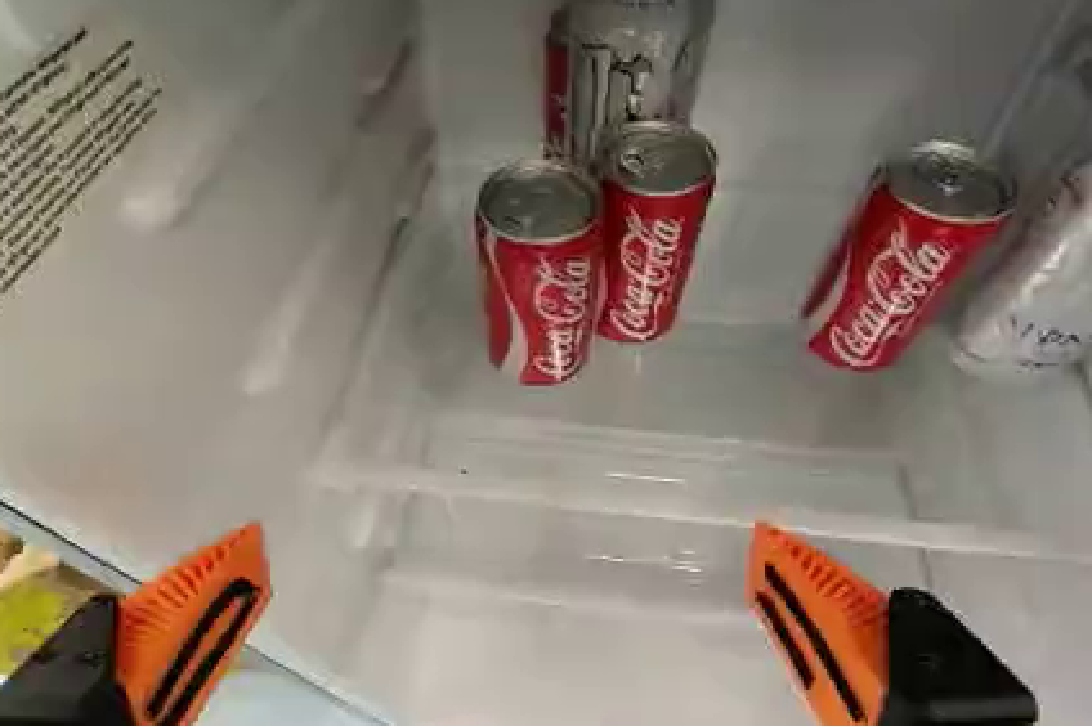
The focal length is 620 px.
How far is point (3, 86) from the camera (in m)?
0.13
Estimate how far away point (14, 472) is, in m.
0.14
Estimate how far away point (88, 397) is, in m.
0.16
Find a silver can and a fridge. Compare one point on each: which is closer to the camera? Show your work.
Silver can: at (640, 19), depth ≈ 26.4 cm
Fridge: at (96, 225), depth ≈ 15.6 cm
Compare the depths: 15.6 < 26.4
Closer: fridge
